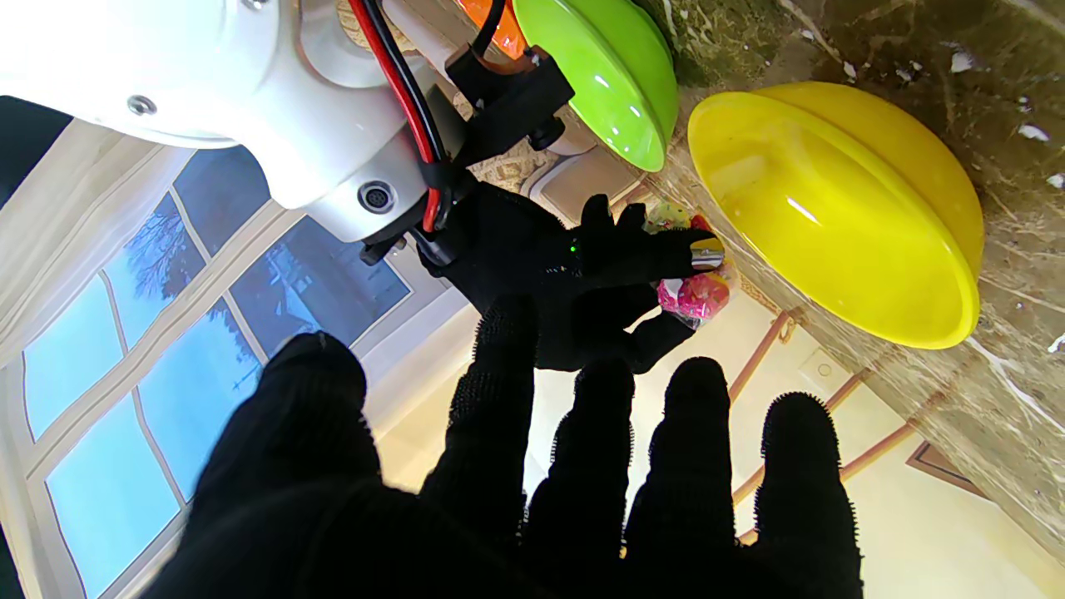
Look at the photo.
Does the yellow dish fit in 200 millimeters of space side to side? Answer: yes
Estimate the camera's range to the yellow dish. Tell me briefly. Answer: Depth: 230 millimeters.
